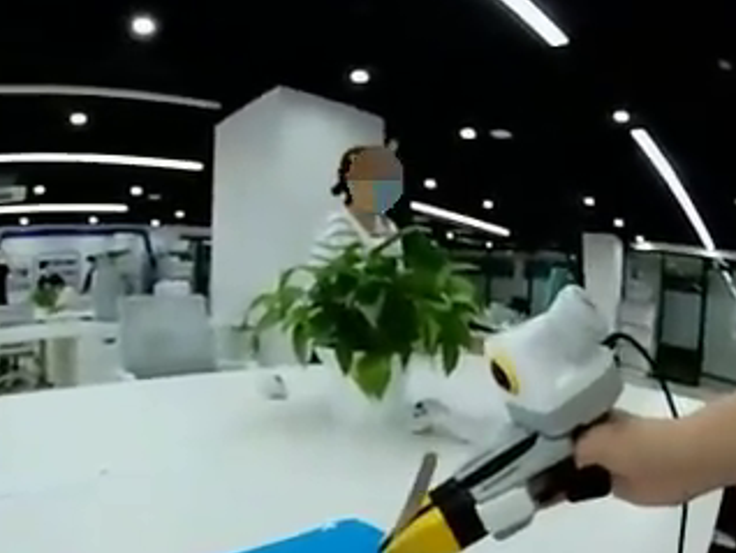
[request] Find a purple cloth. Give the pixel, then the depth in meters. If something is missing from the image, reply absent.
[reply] absent
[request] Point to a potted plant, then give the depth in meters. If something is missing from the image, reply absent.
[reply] (x=376, y=304), 0.7 metres
